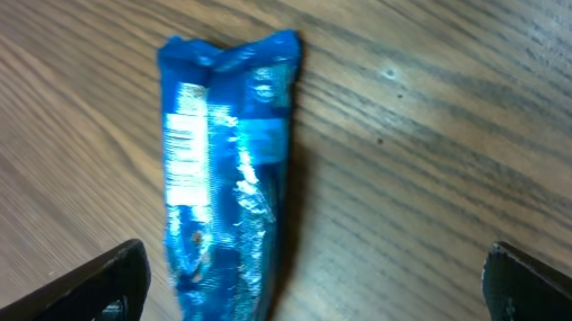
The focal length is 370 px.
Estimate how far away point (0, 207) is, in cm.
24.1
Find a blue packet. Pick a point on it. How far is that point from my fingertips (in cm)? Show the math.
Where the fingertips would meet: pixel (312, 260), depth ≈ 9.5 cm
Blue packet: pixel (225, 85), depth ≈ 14.5 cm
Forward = object depth − fingertip depth = 14.5 − 9.5 = 5.0 cm
Right of the fingertips ≈ -3.5 cm
Down from the fingertips ≈ -5.1 cm
Distance = √(forward² + right² + down²) = √(5.0² + (-3.5)² + (-5.1)²) = 8.0 cm
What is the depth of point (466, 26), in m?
0.133
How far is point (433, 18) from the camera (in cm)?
13.6
